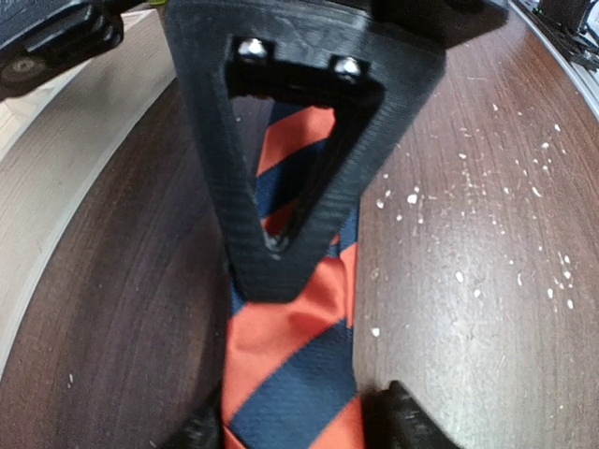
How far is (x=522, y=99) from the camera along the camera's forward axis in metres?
0.179

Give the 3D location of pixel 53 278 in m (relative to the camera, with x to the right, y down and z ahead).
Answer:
(-0.122, 0.021, 0.117)

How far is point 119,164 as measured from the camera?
14.9cm

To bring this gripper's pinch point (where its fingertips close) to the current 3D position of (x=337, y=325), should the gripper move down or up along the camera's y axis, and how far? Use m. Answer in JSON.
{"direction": "up", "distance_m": 0.025}

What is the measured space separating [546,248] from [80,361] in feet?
0.702

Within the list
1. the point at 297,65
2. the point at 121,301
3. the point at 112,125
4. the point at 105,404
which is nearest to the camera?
the point at 297,65

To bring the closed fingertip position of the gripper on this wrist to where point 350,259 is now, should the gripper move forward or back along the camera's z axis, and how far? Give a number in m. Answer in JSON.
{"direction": "forward", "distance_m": 0.026}

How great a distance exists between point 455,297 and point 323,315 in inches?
2.22

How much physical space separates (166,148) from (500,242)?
17.2cm

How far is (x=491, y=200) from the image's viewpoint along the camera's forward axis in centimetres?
13.5

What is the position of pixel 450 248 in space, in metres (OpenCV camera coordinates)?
(0.060, 0.006, 0.123)

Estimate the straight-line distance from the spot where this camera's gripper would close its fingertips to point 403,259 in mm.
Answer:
63

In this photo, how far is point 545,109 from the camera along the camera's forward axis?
17.5 cm

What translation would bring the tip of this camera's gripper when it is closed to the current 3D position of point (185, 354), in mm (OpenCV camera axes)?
(-45, -9, 10)

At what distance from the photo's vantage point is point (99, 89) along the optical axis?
12.6cm

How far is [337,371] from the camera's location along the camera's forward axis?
8.2cm

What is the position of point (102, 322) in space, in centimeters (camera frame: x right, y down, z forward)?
(-8.5, 3.6, 10.8)

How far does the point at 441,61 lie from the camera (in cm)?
6.4

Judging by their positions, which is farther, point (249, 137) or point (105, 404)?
point (249, 137)

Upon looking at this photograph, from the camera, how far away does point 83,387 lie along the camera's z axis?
0.094 metres

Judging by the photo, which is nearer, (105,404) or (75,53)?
(75,53)

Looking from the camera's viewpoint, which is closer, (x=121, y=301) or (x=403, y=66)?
(x=403, y=66)

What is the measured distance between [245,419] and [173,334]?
52 mm

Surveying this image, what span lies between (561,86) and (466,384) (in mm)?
270

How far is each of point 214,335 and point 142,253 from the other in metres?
0.050

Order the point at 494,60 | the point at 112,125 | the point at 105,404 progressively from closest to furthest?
the point at 105,404 < the point at 112,125 < the point at 494,60

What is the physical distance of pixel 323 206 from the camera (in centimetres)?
7.9
